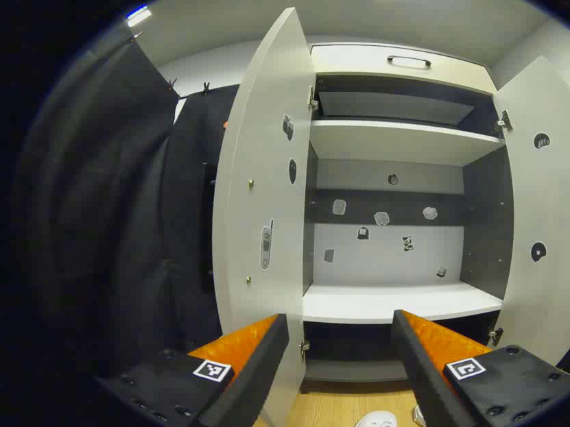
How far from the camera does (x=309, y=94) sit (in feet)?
1.257

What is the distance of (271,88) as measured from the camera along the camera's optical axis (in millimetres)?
213

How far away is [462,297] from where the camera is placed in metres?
0.336

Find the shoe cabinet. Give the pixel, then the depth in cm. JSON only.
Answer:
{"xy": [401, 140], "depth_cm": 43.5}

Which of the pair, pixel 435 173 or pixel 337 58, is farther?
pixel 435 173

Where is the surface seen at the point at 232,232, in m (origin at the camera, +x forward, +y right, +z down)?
(0.170, -0.042, 0.017)

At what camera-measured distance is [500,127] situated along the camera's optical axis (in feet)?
0.904

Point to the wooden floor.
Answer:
(319, 418)

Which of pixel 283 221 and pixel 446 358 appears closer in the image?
pixel 446 358

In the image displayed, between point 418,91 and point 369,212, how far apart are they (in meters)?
0.415

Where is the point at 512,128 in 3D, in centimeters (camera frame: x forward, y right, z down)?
(23.1, 44.9, -21.3)

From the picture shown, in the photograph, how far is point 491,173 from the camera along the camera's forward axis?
0.347 meters

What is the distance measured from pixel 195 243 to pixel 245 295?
0.750 meters

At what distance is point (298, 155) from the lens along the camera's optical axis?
0.347 m

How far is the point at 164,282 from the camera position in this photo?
813 millimetres

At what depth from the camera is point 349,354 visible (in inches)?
17.41

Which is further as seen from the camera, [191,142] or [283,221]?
[191,142]

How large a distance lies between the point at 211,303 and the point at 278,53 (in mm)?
946

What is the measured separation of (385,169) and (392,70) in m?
0.324
